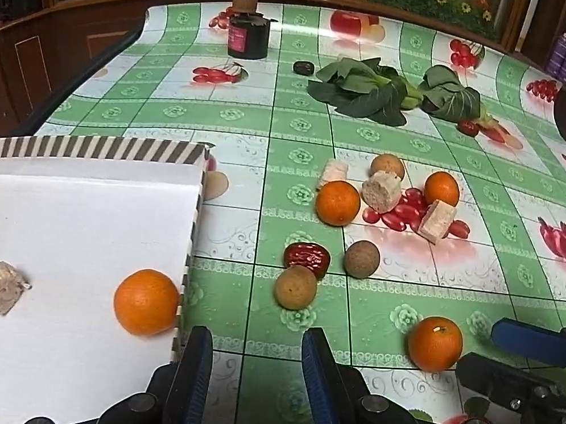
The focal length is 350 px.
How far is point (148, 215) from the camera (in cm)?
22.8
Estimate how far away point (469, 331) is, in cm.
19.3
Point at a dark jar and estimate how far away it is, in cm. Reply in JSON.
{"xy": [248, 35], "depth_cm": 39.8}
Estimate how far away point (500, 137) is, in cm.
37.4
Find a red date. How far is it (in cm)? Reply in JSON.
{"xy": [306, 257], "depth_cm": 20.1}
